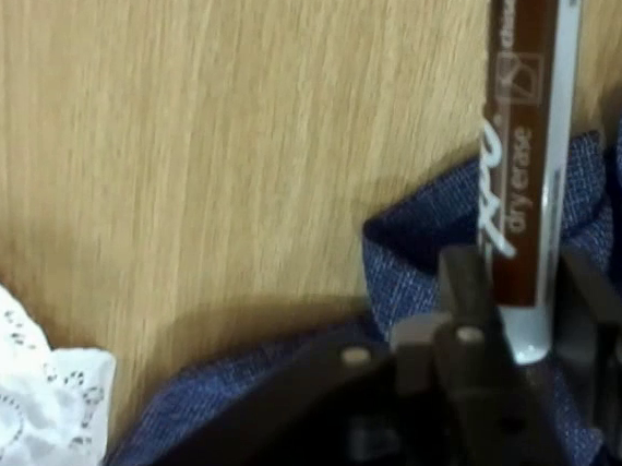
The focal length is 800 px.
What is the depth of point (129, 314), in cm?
39.5
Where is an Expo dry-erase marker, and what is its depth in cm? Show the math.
Pixel: (531, 68)
Opposite edges: (483, 118), (571, 123)
Size in the image = sqrt((571 - 483)**2 + (123 - 118)**2) = 88 px
Physical size ~ 1.6 cm
Distance from the camera = focal length * physical size / size in the image = 800 * 1.6 / 88 = 14.5 cm
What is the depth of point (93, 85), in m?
0.350
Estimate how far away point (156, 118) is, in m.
0.356
